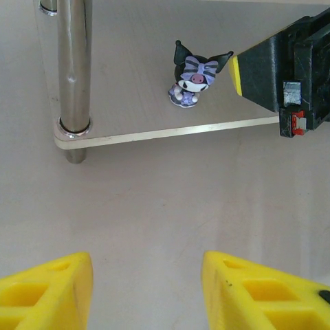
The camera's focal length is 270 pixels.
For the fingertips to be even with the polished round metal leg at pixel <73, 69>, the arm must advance 12 cm.
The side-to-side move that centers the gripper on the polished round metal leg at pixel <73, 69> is 5 cm left.
